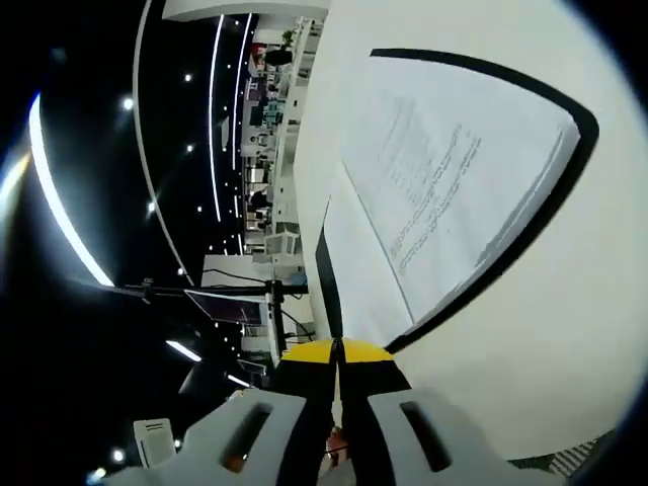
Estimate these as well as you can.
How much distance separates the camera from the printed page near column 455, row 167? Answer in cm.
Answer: Somewhere near 12.1 cm.
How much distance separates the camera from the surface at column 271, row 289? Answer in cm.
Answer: Somewhere near 62.1 cm.
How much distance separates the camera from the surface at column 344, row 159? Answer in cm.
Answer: Somewhere near 32.7 cm.
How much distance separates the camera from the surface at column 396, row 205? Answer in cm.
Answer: Somewhere near 19.6 cm.
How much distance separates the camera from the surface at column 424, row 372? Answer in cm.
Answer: Somewhere near 16.0 cm.
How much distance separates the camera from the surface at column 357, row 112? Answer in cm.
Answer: Somewhere near 27.1 cm.
